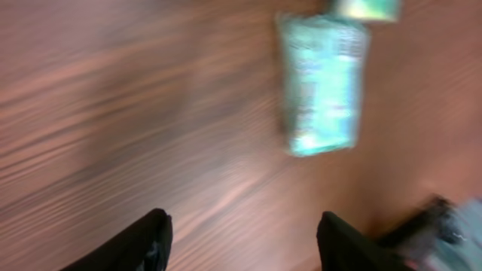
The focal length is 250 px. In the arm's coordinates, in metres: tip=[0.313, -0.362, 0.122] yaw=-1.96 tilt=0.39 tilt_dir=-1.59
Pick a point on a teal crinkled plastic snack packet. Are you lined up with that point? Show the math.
Teal crinkled plastic snack packet: pixel (325, 40)
Where the gripper would land: (187, 131)
Error right in the picture ≈ 0.113 m
Error up in the picture ≈ 0.075 m
Picture right, in the arm's axes = (cos(yaw), sin(yaw)) = (cos(-1.96), sin(-1.96)) = (-0.379, -0.925)
Picture up, in the arm's axes = (-sin(yaw), cos(yaw)) = (0.925, -0.379)
Move = error right × picture right + error up × picture up = 0.113 × (-0.379, -0.925) + 0.075 × (0.925, -0.379) = (0.027, -0.133) m
New position = tip + move = (0.313, -0.362) + (0.027, -0.133) = (0.340, -0.495) m
Distance to move = √(0.027² + (-0.133)²) = 0.136 m
Lined up (within 0.02 m)? 0.136 ≥ 0.02, so no
